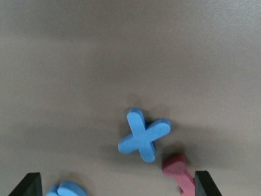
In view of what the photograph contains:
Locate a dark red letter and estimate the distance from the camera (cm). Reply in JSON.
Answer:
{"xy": [181, 174], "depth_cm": 17.7}

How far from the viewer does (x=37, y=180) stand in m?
0.146

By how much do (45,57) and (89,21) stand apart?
38 mm

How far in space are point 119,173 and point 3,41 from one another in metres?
0.120

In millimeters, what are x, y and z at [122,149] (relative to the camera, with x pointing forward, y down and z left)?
(177, 34, 6)

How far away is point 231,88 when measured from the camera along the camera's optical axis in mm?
159

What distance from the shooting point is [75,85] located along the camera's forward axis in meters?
0.170

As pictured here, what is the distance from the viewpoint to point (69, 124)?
182 millimetres

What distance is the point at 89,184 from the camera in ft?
0.657

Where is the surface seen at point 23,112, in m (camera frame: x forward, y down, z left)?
(0.182, 0.010, 0.074)

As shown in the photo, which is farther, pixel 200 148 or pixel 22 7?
pixel 200 148

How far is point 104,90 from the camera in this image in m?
0.169

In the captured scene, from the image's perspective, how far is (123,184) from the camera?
0.196m

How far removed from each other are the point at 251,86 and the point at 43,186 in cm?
16.7

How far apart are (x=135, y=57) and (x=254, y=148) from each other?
99 mm

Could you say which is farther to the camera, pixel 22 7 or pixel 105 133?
pixel 105 133

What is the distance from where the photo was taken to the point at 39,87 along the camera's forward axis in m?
0.174
